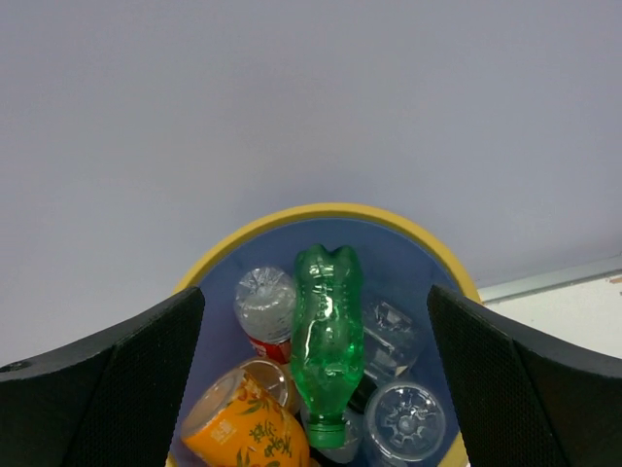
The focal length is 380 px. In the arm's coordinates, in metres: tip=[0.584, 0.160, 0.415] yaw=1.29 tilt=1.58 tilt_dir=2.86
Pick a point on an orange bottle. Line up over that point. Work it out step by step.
Orange bottle: at (243, 428)
Where the gripper would land: (372, 417)
Offset right in the image ≈ -0.082 m
Offset up in the image ≈ -0.014 m
Image right, in the arm's axes = (cos(yaw), sin(yaw)) = (cos(1.29), sin(1.29)) = (0.277, 0.961)
Image up, in the arm's axes = (-sin(yaw), cos(yaw)) = (-0.961, 0.277)
Move = offset right * image right + offset up * image up = -0.082 * (0.277, 0.961) + (-0.014) * (-0.961, 0.277) = (-0.009, -0.083) m
Goal = tip + move = (0.584, 0.160) + (-0.009, -0.083) = (0.575, 0.077) m
Length of the move = sqrt((-0.009)^2 + (-0.083)^2) = 0.083 m
Lined up to begin with (within 0.02 m)? 0.083 >= 0.02, so no
